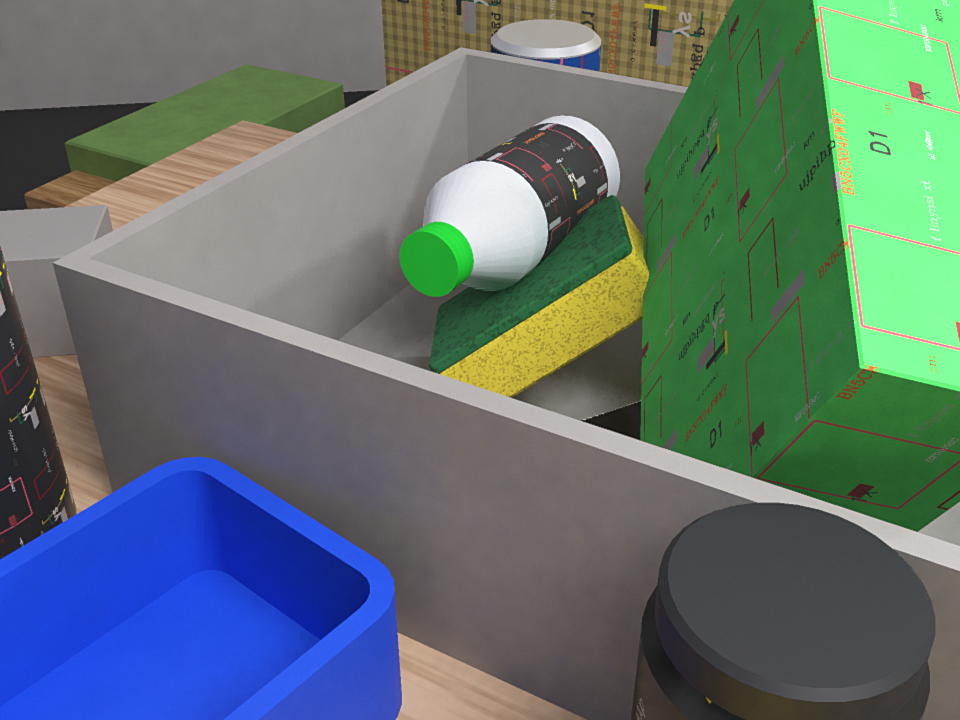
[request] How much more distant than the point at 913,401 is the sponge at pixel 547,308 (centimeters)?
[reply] 20.0
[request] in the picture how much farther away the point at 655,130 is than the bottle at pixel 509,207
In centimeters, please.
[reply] 10.2
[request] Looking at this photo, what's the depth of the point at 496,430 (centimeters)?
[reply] 32.4
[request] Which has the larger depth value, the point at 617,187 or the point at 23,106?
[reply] point at 23,106
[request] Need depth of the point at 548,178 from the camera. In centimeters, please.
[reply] 49.1
